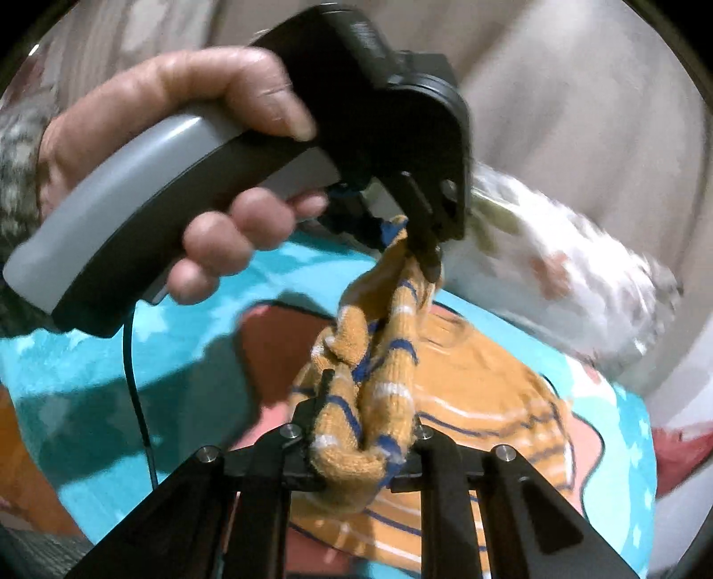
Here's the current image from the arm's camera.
the spot at (550, 328)-the spot at (454, 350) closer to camera = spot at (454, 350)
relative depth the spot at (272, 289) wrt the spot at (356, 319) (m) = 0.196
the spot at (473, 361) observed depth (m) = 0.283
the spot at (496, 221) camera depth (m) = 0.306
